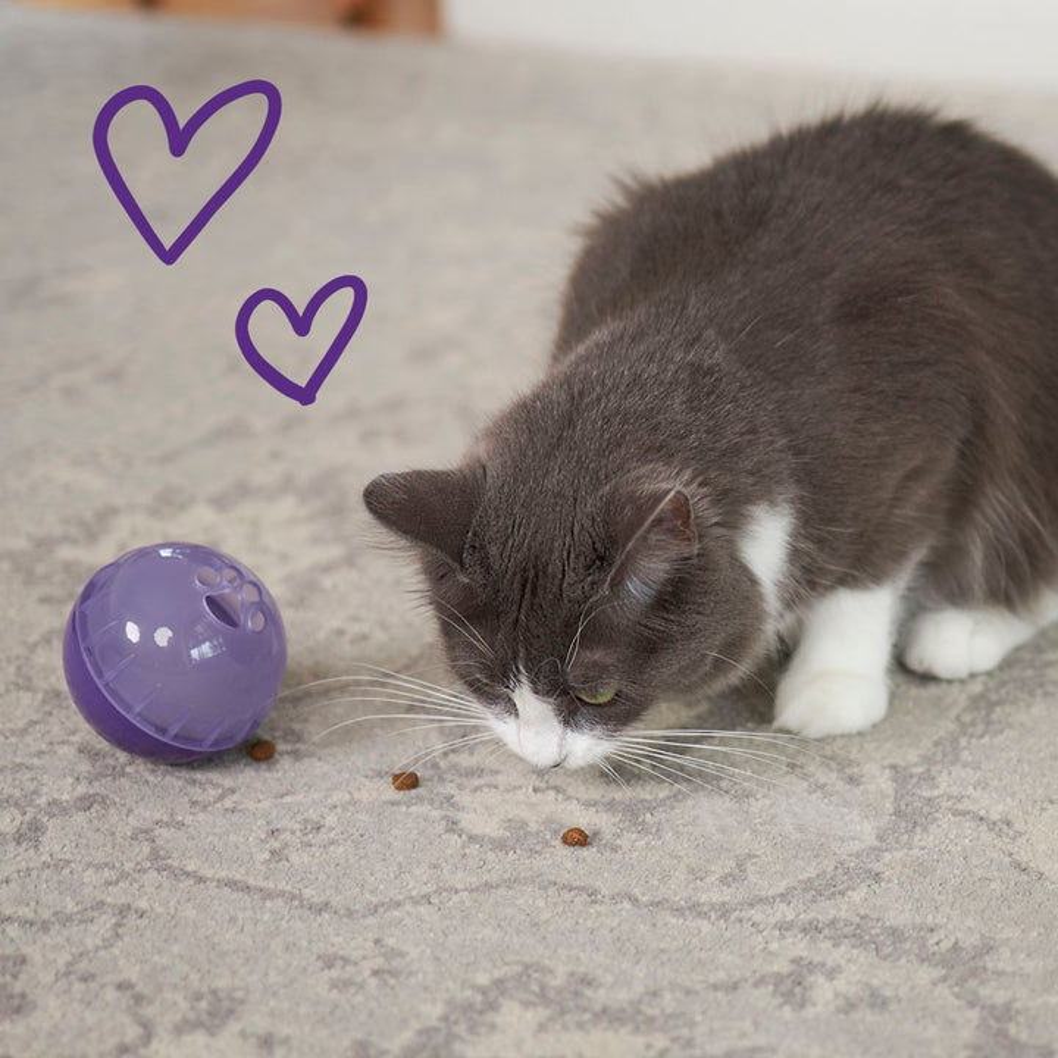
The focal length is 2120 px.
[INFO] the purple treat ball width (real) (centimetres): 8
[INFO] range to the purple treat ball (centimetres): 71
